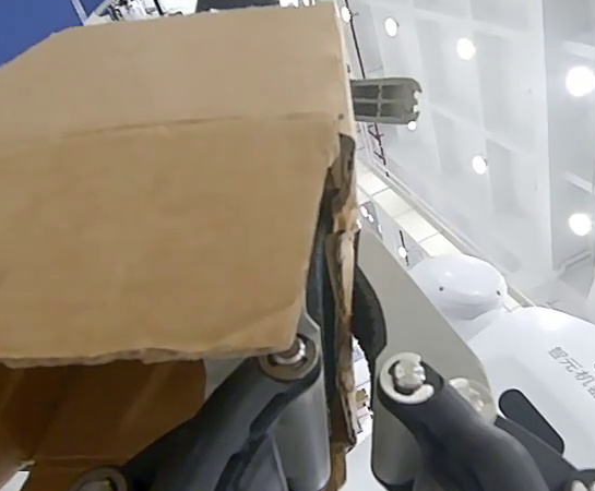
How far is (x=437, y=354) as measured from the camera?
92mm

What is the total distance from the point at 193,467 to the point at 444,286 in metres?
0.564

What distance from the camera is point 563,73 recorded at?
186.99 inches

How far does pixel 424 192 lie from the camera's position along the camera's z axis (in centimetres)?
748.9

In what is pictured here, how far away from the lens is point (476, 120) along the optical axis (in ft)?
19.663

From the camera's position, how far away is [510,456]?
0.232 ft

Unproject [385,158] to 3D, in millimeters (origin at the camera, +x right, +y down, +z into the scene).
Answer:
(1350, -1319, 7889)

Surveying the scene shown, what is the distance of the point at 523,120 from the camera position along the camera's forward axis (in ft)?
17.488

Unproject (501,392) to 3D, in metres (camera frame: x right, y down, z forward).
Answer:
(0.174, 0.126, 0.432)

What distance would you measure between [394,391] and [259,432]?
2.3cm

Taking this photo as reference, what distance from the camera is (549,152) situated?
16.493ft

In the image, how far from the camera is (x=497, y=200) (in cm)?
617.5

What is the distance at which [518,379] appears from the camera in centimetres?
42.8

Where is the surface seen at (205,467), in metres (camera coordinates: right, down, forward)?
(-0.013, 0.032, 0.076)
